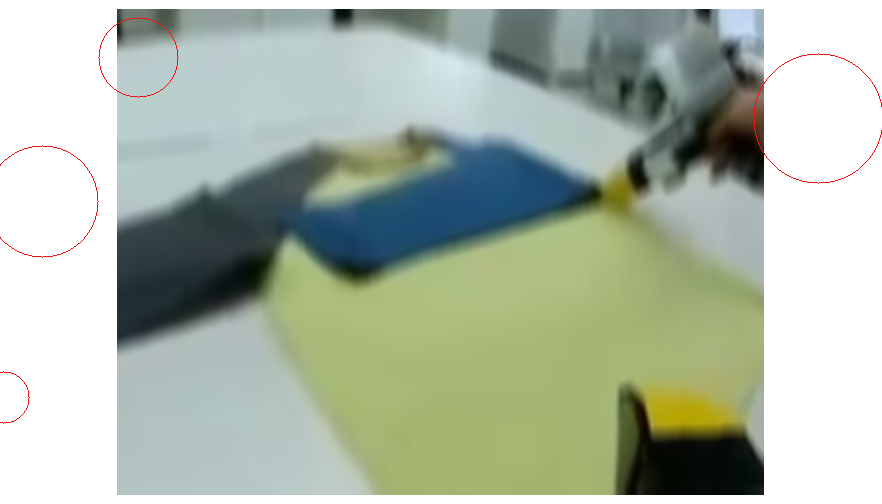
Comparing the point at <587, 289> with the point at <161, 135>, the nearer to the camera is the point at <587, 289>.
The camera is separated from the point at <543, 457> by 24.6 cm.
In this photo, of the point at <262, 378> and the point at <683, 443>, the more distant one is the point at <262, 378>.
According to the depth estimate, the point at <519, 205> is 46.0 cm from the camera.
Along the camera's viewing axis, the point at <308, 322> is 29.8 cm out.
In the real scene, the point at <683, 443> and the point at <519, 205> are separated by 37.9 cm, point to point.
